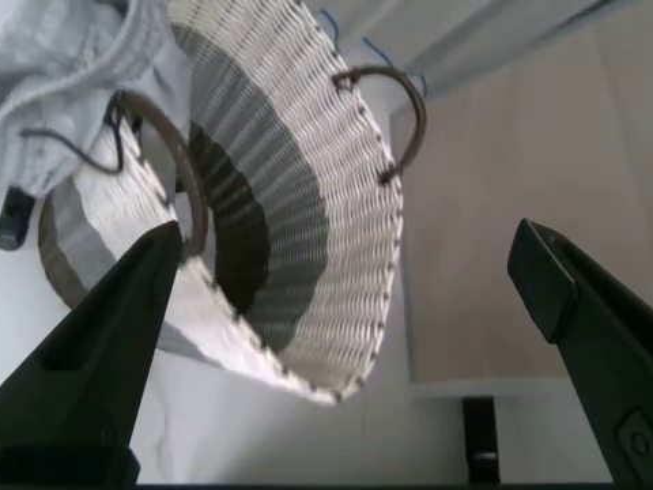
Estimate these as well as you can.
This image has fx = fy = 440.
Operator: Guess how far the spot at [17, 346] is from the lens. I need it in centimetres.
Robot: Close to 62.5 centimetres.
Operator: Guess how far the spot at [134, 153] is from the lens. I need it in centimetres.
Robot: Close to 33.1 centimetres.
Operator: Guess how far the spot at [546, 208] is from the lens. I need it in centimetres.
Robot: Close to 97.1 centimetres.
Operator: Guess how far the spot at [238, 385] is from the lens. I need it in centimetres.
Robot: Close to 83.7 centimetres.
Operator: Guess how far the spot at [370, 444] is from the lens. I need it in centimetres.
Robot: Close to 100.6 centimetres.
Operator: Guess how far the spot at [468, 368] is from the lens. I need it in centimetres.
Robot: Close to 101.3 centimetres.
